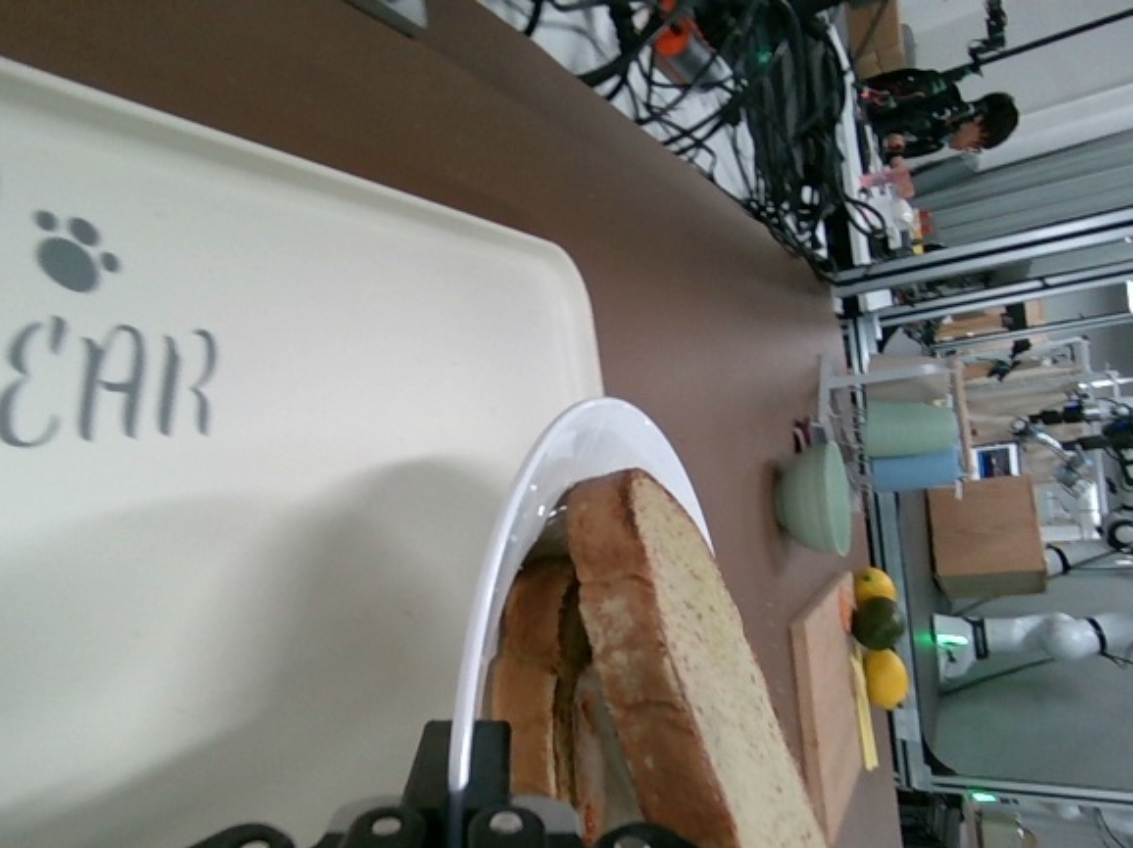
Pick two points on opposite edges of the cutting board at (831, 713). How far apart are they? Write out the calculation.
Real size ≈ 24.9 cm
Opposite edges: (818, 599), (844, 815)
Size in the image = √((844 - 818)² + (815 - 599)²) = 218 px
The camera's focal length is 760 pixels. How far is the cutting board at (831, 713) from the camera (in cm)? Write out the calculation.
Distance = focal length · real size / size in the image = 760 · 24.9 / 218 = 86.8 cm
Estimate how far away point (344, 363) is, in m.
0.26
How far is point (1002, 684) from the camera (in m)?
2.33
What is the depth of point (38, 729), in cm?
16.6
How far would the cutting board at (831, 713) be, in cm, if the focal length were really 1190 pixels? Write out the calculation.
Distance = focal length · real size / size in the image = 1190 · 24.9 / 218 = 135.9 cm
